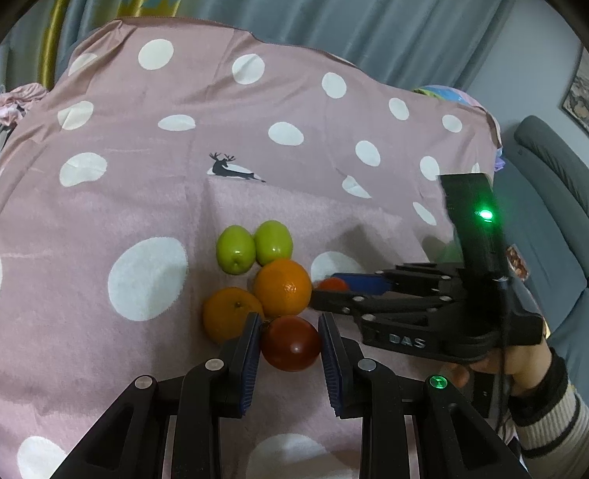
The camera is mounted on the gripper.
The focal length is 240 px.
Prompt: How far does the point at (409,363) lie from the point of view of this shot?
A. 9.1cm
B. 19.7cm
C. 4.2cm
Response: B

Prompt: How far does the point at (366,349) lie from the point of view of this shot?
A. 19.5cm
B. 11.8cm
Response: A

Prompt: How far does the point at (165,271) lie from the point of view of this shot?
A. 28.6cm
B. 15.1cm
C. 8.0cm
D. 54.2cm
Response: B

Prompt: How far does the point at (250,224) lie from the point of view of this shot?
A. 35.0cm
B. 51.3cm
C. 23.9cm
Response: C

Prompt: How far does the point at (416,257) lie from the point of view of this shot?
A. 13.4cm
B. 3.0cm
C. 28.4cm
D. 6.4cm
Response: C

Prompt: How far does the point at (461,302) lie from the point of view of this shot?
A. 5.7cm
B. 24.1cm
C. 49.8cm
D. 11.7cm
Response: D

